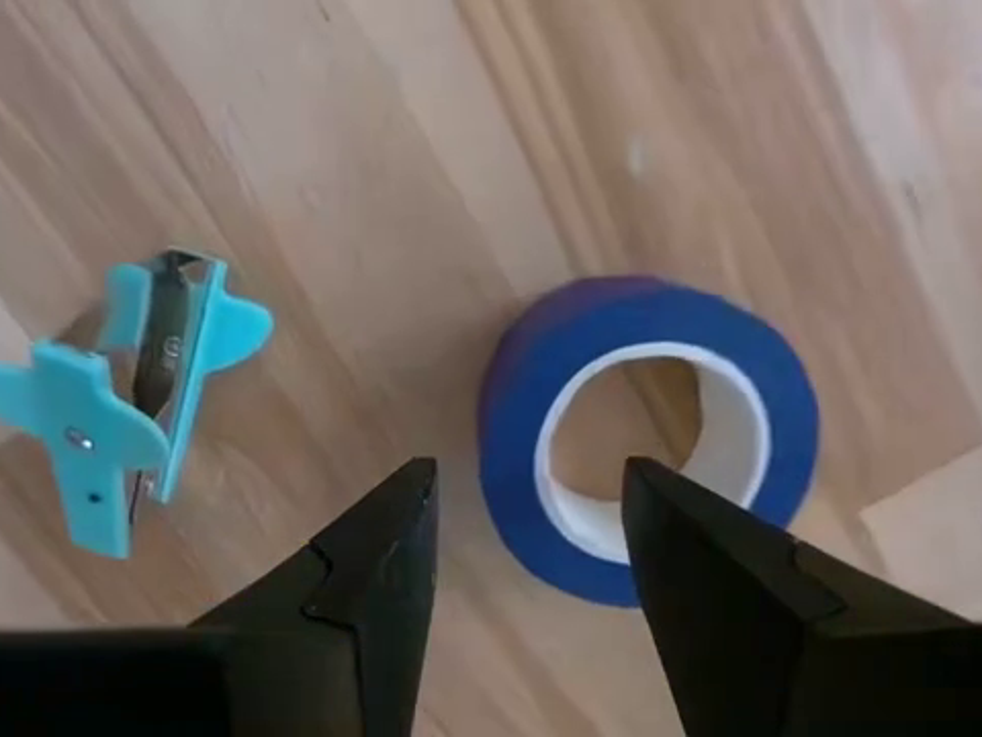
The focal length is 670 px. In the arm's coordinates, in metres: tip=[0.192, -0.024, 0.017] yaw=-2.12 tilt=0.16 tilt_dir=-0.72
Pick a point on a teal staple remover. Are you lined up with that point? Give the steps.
Teal staple remover: at (181, 326)
Where the gripper would land: (538, 463)
Gap right in the image ≈ -0.068 m
Gap up in the image ≈ 0.023 m
Image right, in the arm's axes = (cos(yaw), sin(yaw)) = (cos(-2.12), sin(-2.12)) = (-0.522, -0.853)
Image up, in the arm's axes = (-sin(yaw), cos(yaw)) = (0.853, -0.522)
Move = gap right × image right + gap up × image up = -0.068 × (-0.522, -0.853) + 0.023 × (0.853, -0.522) = (0.055, 0.046) m
Target = tip + move = (0.192, -0.024) + (0.055, 0.046) = (0.247, 0.022) m
Distance to move = √(0.055² + 0.046²) = 0.072 m
Lined up (within 0.02 m)? 0.072 ≥ 0.02, so no
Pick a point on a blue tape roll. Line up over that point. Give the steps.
Blue tape roll: at (608, 320)
Where the gripper would land: (538, 463)
Gap right in the image ≈ 0.011 m
Gap up in the image ≈ 0.026 m
Image right, in the arm's axes = (cos(yaw), sin(yaw)) = (cos(-2.12), sin(-2.12)) = (-0.522, -0.853)
Image up, in the arm's axes = (-sin(yaw), cos(yaw)) = (0.853, -0.522)
Move = gap right × image right + gap up × image up = 0.011 × (-0.522, -0.853) + 0.026 × (0.853, -0.522) = (0.016, -0.023) m
Target = tip + move = (0.192, -0.024) + (0.016, -0.023) = (0.208, -0.047) m
Distance to move = √(0.016² + (-0.023)²) = 0.028 m
Lined up to begin with (within 0.02 m)? 0.028 ≥ 0.02, so no
